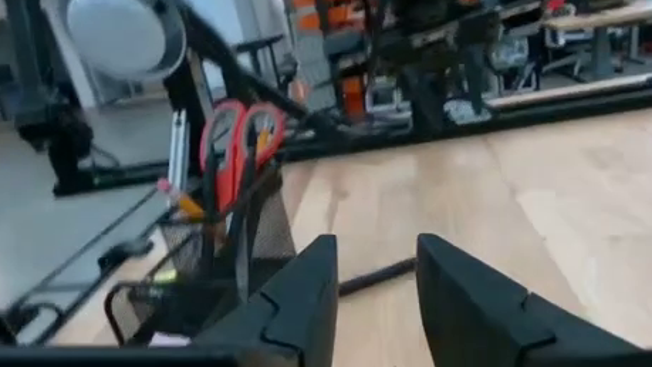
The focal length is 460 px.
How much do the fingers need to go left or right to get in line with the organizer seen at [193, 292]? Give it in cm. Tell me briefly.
10.8 cm left, more or less.
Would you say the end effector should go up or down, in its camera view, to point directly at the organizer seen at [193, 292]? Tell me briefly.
Down, as the camera sees it.
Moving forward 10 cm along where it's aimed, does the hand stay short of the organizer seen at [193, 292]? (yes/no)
Yes.
